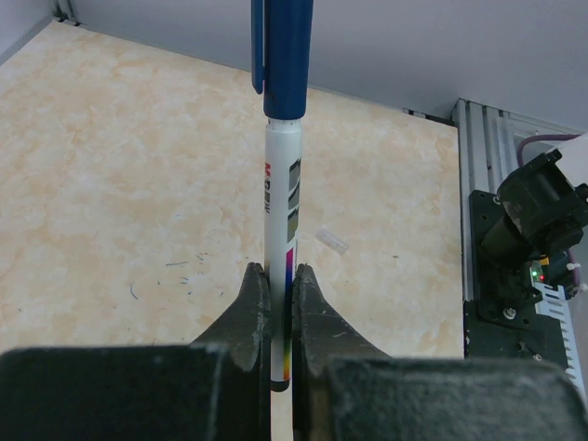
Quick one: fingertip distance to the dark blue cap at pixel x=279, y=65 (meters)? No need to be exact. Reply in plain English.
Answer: Straight-line range from the fingertips to the dark blue cap at pixel x=279, y=65: 0.08 meters.
